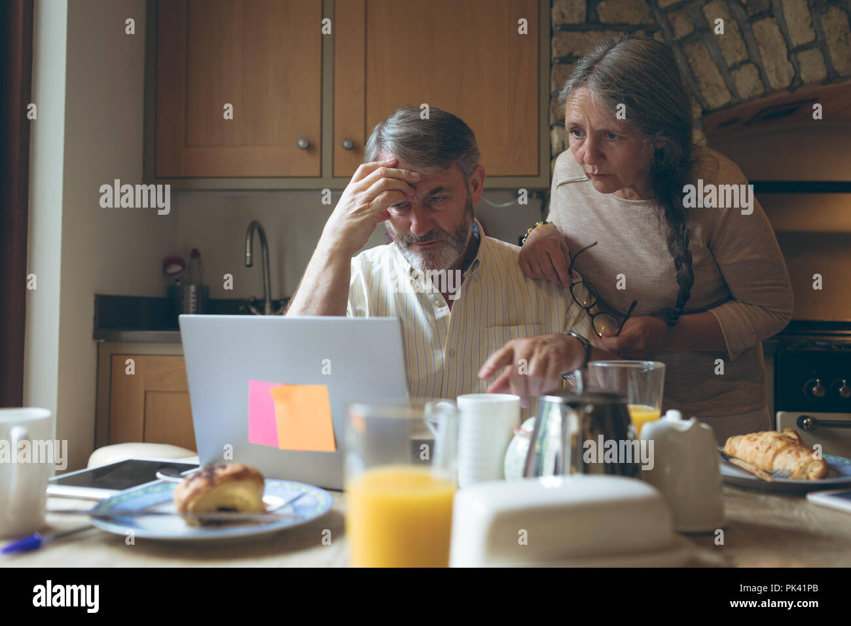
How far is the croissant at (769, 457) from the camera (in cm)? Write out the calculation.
Edge pixels: (723, 447), (827, 464)
Physical size ≈ 14.8 cm
Apparent size = sqrt((827 - 723)^2 + (464 - 447)^2) = 105 px
Focal length ≈ 680 px
Depth = focal length * physical size / apparent size = 680 * 14.8 / 105 = 95.8 cm
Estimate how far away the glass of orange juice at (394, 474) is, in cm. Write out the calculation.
Edge pixels: (400, 406), (400, 567)
Physical size ≈ 12.8 cm
Apparent size = 567 - 406 = 161 px
Depth = focal length * physical size / apparent size = 680 * 12.8 / 161 = 54.1 cm
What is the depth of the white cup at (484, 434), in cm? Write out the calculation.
Edge pixels: (487, 393), (487, 481)
Physical size ≈ 10.3 cm
Apparent size = 481 - 393 = 88 px
Depth = focal length * physical size / apparent size = 680 * 10.3 / 88 = 79.6 cm
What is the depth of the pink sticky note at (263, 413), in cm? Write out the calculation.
Edge pixels: (266, 381), (262, 445)
Physical size ≈ 8.0 cm
Apparent size = sqrt((266 - 262)^2 + (445 - 381)^2) = 64 px
Depth = focal length * physical size / apparent size = 680 * 8.0 / 64 = 85.0 cm
